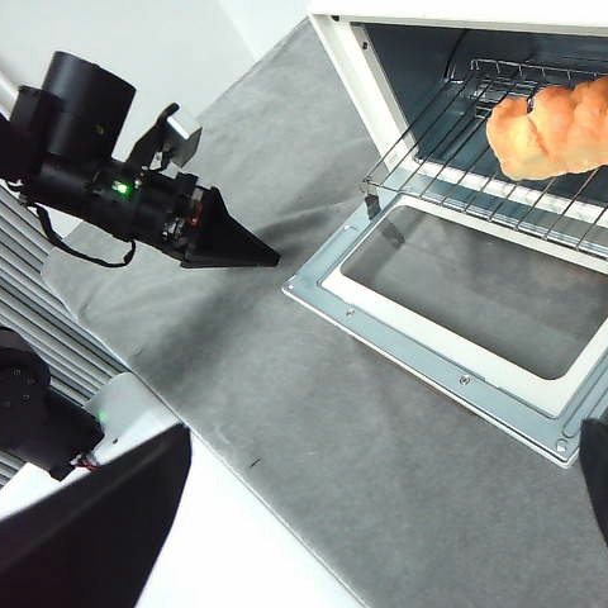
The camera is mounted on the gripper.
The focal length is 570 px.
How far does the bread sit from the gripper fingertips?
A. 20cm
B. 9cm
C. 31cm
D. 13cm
C.
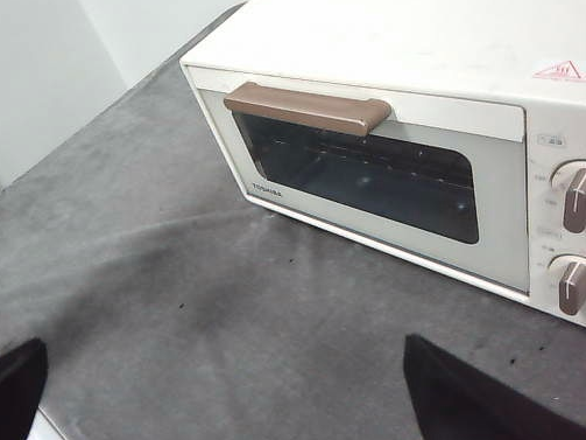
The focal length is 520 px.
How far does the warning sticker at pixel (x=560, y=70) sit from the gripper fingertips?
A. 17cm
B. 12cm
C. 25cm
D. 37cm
C.
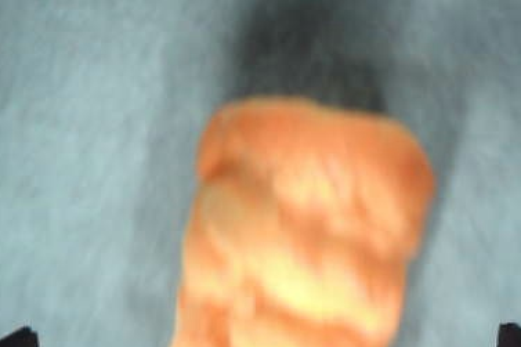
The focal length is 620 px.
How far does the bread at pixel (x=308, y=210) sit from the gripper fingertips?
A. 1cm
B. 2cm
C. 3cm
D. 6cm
C.
